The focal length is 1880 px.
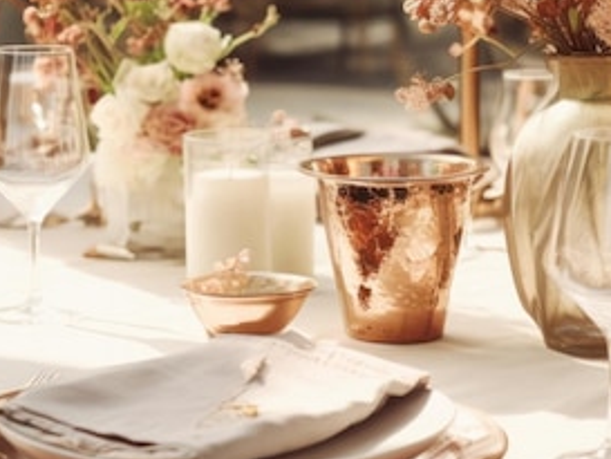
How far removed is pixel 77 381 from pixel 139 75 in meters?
0.75

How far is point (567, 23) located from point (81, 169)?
44 cm

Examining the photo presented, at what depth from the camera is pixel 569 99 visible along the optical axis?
1.52 metres

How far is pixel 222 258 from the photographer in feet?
5.55

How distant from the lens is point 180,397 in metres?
1.16

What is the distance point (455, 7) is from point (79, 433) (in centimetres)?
56

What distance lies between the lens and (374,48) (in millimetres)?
14582

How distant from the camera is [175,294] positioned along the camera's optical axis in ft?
5.71

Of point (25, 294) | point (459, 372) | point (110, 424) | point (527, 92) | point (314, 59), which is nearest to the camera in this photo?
point (110, 424)

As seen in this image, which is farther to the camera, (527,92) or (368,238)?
(527,92)

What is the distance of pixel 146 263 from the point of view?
1904mm

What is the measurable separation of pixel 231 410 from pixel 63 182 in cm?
55

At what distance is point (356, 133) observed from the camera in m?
2.38

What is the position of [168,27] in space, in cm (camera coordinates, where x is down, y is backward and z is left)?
(-20, -190, 14)

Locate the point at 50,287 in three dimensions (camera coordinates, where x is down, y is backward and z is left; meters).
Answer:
(0.05, -1.76, 0.24)

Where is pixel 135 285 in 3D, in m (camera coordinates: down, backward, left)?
(0.05, -1.78, 0.16)

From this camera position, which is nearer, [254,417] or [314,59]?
[254,417]

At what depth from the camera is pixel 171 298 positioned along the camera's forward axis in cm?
172

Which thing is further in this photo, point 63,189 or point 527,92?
point 527,92

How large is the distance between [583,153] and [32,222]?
0.64 metres

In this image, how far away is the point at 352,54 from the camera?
47.5 ft

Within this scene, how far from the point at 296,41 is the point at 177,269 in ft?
42.3

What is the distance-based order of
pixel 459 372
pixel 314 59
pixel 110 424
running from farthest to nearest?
pixel 314 59
pixel 459 372
pixel 110 424
